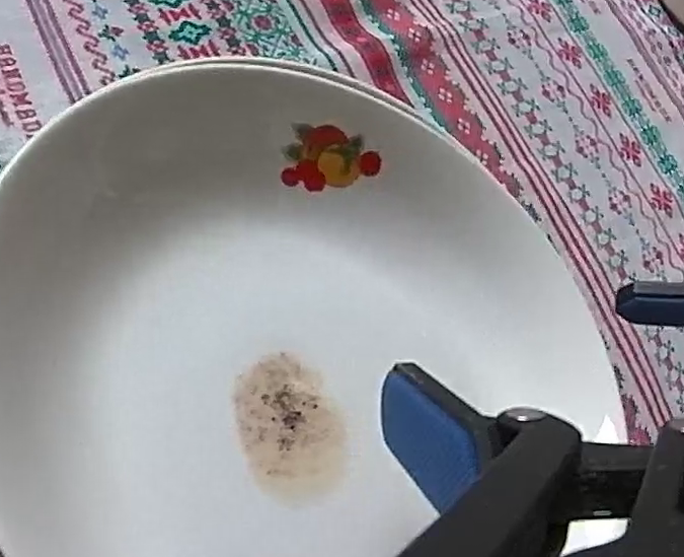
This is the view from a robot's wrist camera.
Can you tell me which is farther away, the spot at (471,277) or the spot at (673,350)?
The spot at (673,350).
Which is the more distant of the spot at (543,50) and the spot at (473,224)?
The spot at (543,50).
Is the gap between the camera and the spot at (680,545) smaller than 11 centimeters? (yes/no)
Yes.
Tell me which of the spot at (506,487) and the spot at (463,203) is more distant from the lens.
The spot at (463,203).
